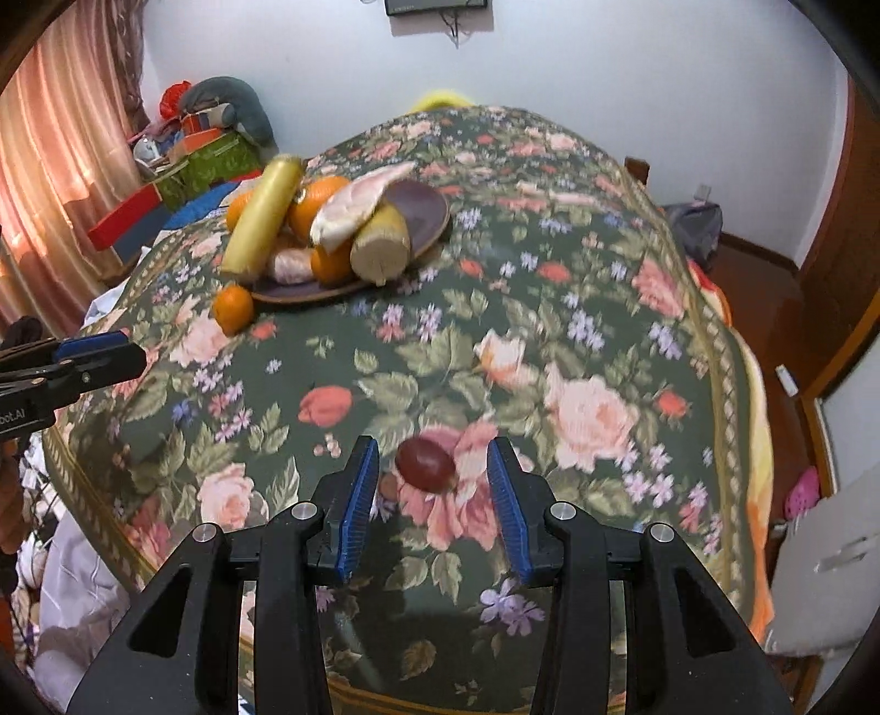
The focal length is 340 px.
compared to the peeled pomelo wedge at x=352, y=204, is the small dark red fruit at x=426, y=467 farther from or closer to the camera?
Closer

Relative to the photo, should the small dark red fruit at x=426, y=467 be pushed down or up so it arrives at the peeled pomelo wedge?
Up

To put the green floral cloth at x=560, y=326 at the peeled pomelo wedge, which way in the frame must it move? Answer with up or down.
Up

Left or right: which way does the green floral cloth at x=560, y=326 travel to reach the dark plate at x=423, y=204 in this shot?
Left

